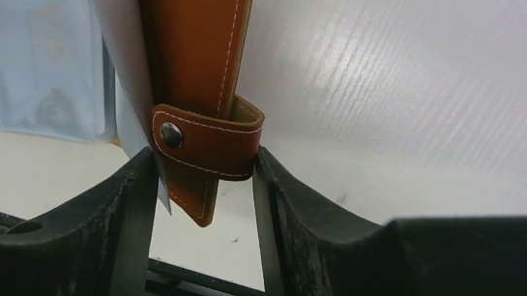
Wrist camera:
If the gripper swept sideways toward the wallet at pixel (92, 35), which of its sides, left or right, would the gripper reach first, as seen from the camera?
right

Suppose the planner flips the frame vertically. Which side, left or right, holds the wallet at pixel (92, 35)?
left

